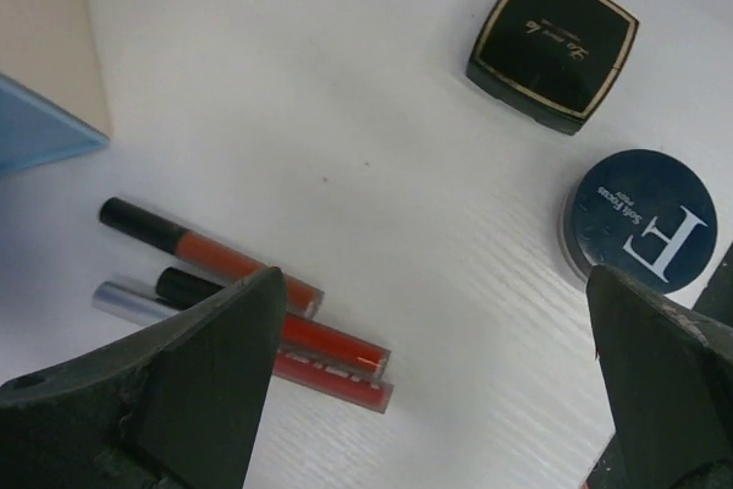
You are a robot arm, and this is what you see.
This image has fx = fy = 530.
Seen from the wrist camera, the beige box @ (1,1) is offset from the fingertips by 16 cm left.
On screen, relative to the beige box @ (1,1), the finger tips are lower.
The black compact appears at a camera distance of 25 cm.
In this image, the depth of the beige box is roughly 19 cm.
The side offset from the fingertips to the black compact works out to 6 cm right.
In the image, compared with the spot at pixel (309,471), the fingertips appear higher.
